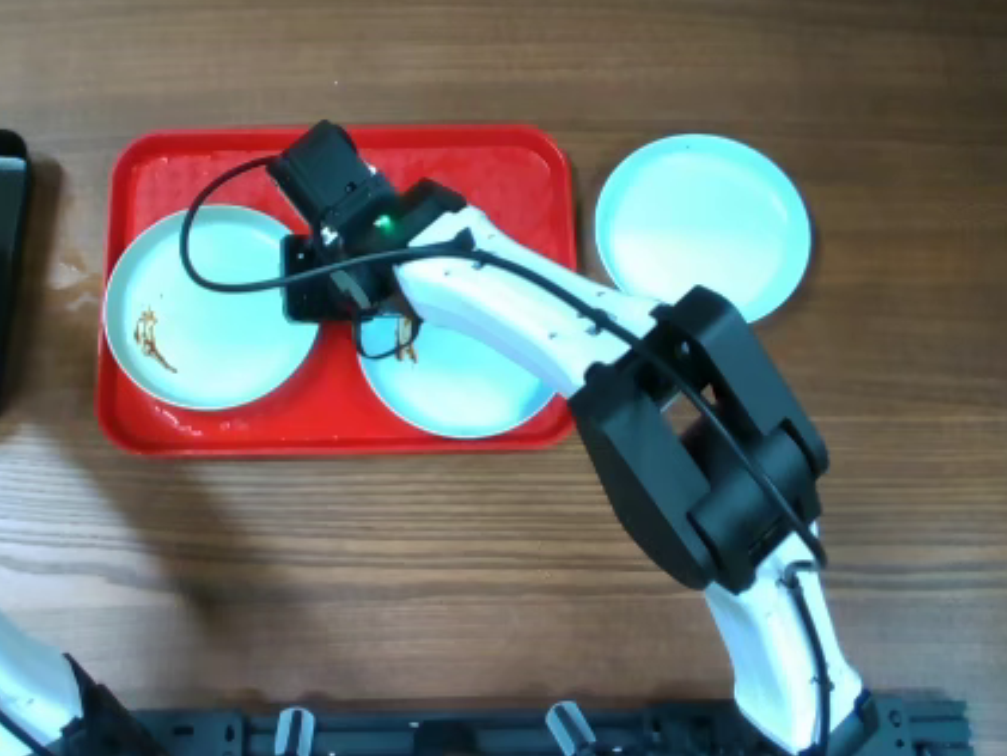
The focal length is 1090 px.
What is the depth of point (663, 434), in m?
0.505
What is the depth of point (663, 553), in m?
0.549
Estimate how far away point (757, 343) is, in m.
0.518
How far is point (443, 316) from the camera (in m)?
0.651
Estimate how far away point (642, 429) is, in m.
0.502
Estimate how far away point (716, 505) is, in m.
0.520
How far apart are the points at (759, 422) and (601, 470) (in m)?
0.078
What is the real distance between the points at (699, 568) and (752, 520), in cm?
3.6
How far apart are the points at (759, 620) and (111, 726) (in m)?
0.407
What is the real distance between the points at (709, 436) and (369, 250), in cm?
23.4
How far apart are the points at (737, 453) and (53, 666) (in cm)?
43.5
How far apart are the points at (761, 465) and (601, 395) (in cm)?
9.1
